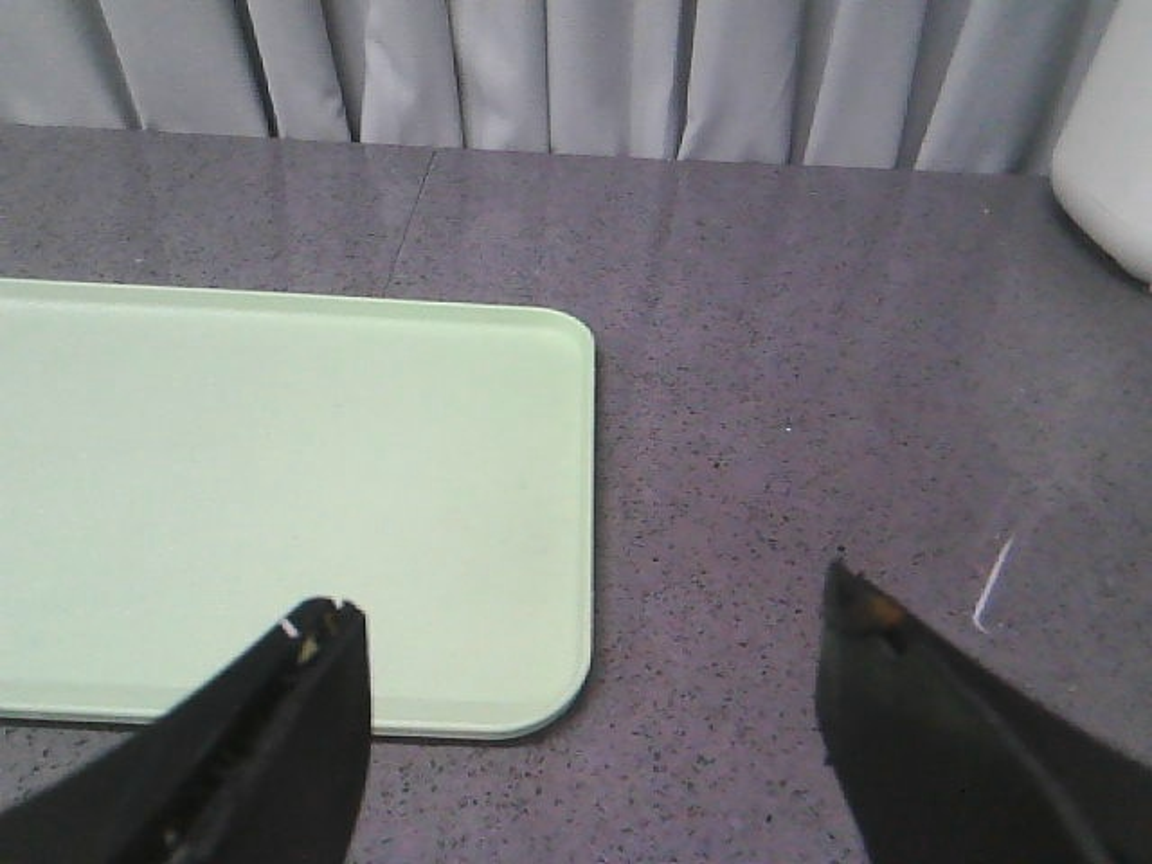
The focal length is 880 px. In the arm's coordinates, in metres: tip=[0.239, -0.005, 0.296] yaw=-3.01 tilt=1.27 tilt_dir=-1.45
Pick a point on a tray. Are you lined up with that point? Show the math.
Tray: at (222, 458)
Spot straight below the gripper: below the image
Offset right in the image: about -0.163 m
Offset up in the image: about 0.238 m
Image right, in the arm's axes = (cos(yaw), sin(yaw)) = (cos(-3.01), sin(-3.01)) = (-0.991, -0.131)
Image up, in the arm's axes = (-sin(yaw), cos(yaw)) = (0.131, -0.991)
Move = offset right * image right + offset up * image up = -0.163 * (-0.991, -0.131) + 0.238 * (0.131, -0.991) = (0.193, -0.215) m
Target = tip + move = (0.239, -0.005) + (0.193, -0.215) = (0.432, -0.220) m
Distance to move = sqrt(0.193^2 + (-0.215)^2) = 0.289 m
Lined up (within 0.02 m)? 0.289 >= 0.02, so no
